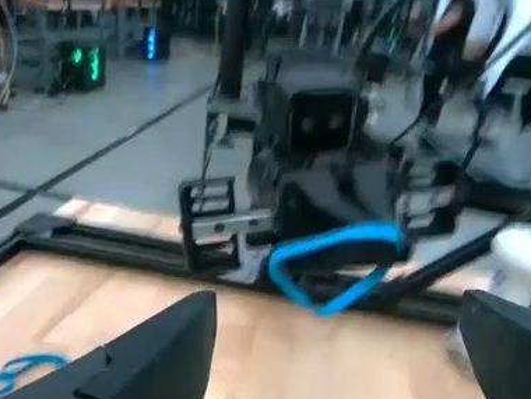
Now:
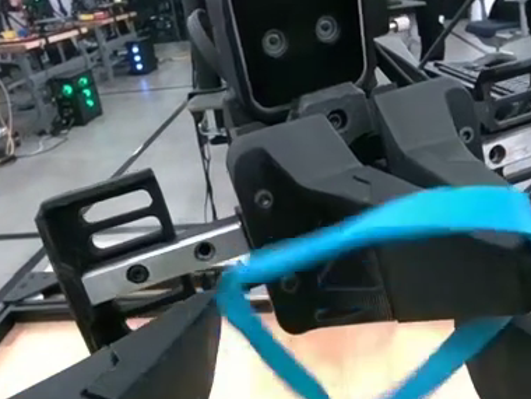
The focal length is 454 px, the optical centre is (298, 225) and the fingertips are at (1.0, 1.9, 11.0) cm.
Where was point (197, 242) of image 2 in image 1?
[251, 219]
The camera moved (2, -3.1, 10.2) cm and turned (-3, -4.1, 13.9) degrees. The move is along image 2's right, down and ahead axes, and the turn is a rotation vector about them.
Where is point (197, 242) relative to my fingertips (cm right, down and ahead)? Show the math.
Match in image 1: (251, 219)
Lens distortion: small
Corrected for the turn = (251, 219) rotated by (3, 4.1, -13.9) degrees = (280, 203)
Parallax in x = 280 - 197 = 83 px
Pixels from centre = 280 - 298 = -18 px
Depth = (focal length × move right - pixels from centre × move ahead) / parallax = (454 × 2 - (-18) × 10.2) / 83 = (908 - (-183.6)) / 83 = 1091.6 / 83 = 13.2 cm
Right of the camera = (x - centre x) × depth / focal length = (197 - 298) × 13.2 / 454 = -2.9 cm
Down from the camera = (y - centre y) × depth / focal length = (242 - 225) × 13.2 / 454 = 0.5 cm
From the fingertips = (right, down, depth) - fingertips = (-2.9, 0.5, 13.2) - (1.0, 1.9, 11.0) = (-3.9, -1.4, 2.2) cm
Would the fingertips close on that exact spot? no
